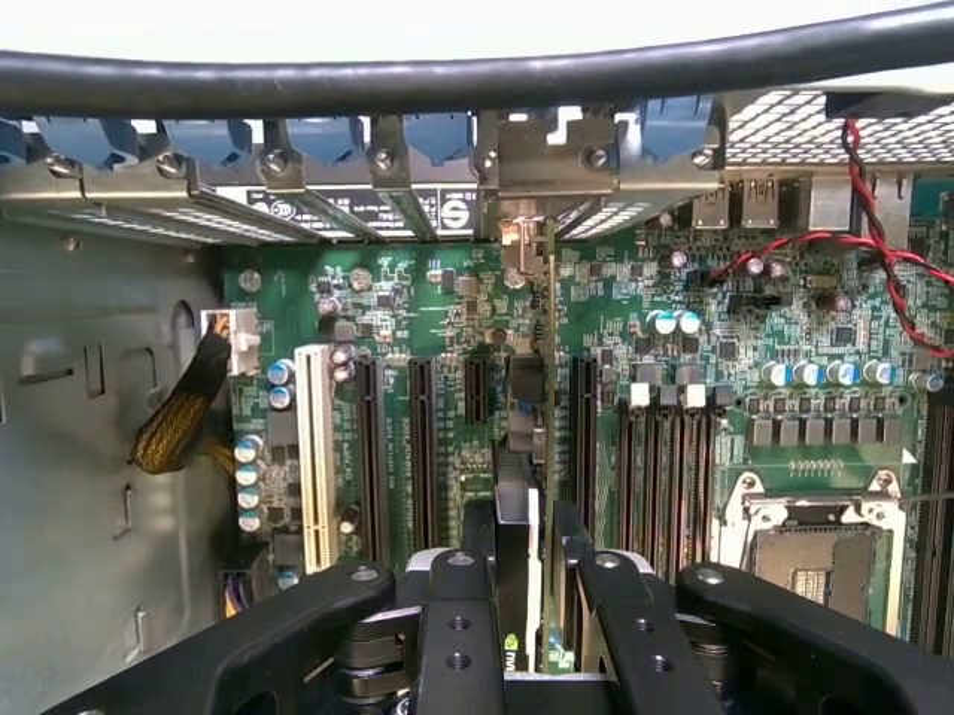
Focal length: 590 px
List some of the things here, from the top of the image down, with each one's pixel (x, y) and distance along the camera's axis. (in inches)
thick black cable: [30, 84], 2.7 in
blue plastic clip: [671, 128], 3.9 in
blue plastic clip: [440, 137], 4.0 in
blue plastic clip: [328, 140], 3.9 in
blue plastic clip: [96, 143], 3.9 in
blue plastic clip: [215, 143], 3.9 in
cylindrical capacitor: [661, 322], 8.5 in
cylindrical capacitor: [689, 322], 8.6 in
white PCI slot: [312, 362], 8.4 in
cylindrical capacitor: [880, 373], 8.7 in
cylindrical capacitor: [774, 373], 8.7 in
cylindrical capacitor: [280, 373], 8.7 in
cylindrical capacitor: [838, 373], 8.7 in
cylindrical capacitor: [808, 374], 8.6 in
cylindrical capacitor: [926, 382], 8.7 in
cylindrical capacitor: [280, 398], 8.7 in
cylindrical capacitor: [248, 449], 8.7 in
cylindrical capacitor: [248, 498], 8.8 in
cylindrical capacitor: [349, 519], 8.8 in
cylindrical capacitor: [251, 520], 8.8 in

